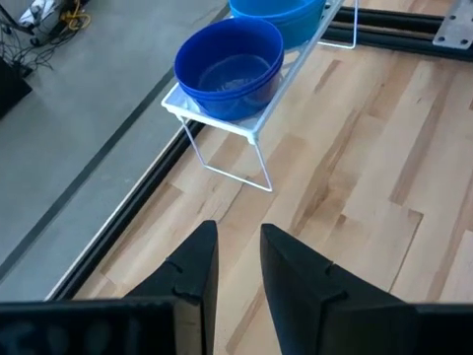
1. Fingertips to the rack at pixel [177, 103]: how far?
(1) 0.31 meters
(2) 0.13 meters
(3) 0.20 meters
(1) 0.31 meters
